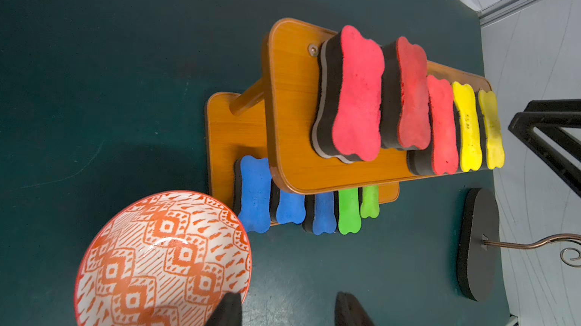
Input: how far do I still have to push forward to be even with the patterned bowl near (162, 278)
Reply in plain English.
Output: Close to 0.089 m.
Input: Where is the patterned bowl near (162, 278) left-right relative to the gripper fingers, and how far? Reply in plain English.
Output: From here, 0.108 m to the left.
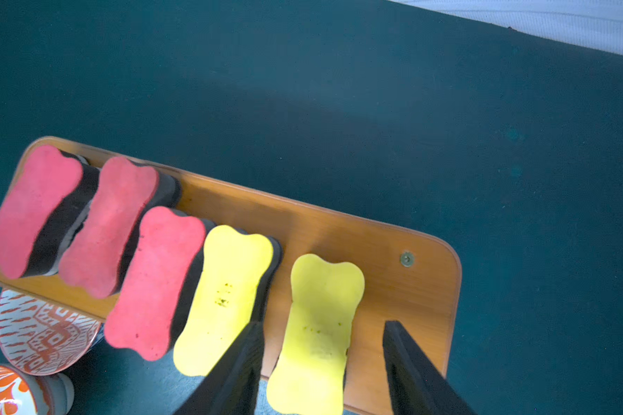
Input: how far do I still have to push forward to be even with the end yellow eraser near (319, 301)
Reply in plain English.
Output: Close to 0.022 m.
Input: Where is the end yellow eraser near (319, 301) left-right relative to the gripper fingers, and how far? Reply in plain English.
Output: From here, 0.002 m to the left.
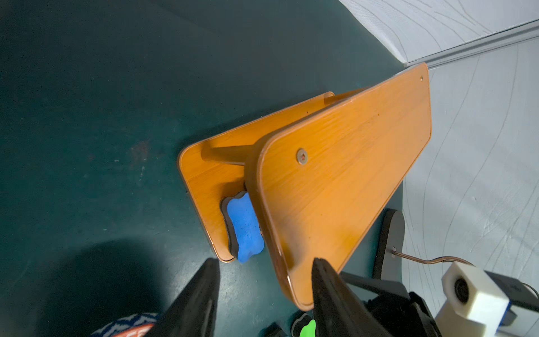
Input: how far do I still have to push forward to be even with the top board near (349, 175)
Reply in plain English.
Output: Close to 0.055 m.
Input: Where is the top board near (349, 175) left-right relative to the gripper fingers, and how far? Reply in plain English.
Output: From here, 0.060 m to the right.
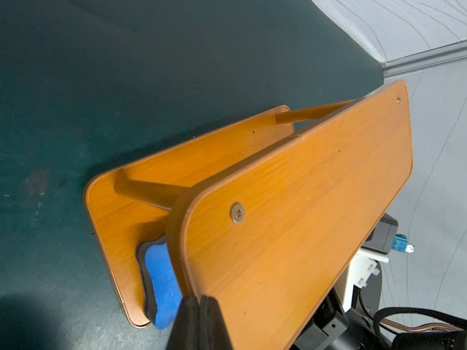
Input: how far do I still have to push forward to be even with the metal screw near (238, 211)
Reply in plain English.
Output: Close to 0.017 m.
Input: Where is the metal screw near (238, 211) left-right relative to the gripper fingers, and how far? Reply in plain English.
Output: From here, 0.014 m to the right.
